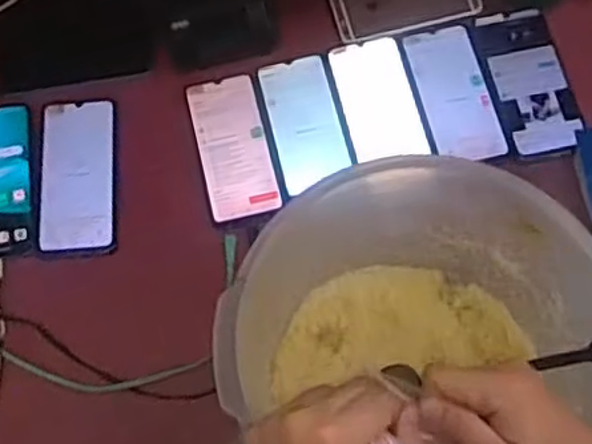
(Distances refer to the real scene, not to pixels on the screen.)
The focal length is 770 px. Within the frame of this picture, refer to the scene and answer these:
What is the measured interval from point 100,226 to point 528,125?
1.445 feet

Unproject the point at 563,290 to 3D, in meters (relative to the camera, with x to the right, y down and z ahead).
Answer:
(0.191, 0.049, 0.553)

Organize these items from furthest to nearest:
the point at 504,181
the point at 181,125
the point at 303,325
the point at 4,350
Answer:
1. the point at 181,125
2. the point at 4,350
3. the point at 303,325
4. the point at 504,181

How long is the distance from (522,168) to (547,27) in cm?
17.0

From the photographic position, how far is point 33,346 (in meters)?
0.718

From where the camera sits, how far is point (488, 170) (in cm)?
53.0

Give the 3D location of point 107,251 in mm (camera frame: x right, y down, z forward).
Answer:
(-186, 29, 758)

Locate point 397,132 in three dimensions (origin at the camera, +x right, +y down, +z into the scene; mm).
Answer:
(103, -91, 792)

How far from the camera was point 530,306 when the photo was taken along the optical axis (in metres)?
0.608

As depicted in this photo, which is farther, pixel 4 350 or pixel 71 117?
pixel 71 117

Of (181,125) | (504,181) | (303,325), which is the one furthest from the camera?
(181,125)

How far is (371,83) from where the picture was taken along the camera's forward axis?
0.811 m

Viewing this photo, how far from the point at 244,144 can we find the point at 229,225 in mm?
87

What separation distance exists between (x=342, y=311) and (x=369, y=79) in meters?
0.269

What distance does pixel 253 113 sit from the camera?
2.621 ft

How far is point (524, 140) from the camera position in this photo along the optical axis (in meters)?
0.779

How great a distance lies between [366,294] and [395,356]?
0.212 feet

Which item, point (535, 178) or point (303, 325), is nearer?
point (303, 325)

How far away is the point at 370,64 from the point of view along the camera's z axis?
2.682ft

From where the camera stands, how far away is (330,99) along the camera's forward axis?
806 millimetres

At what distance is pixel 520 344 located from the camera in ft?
2.047

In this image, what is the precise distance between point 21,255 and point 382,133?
1.242ft
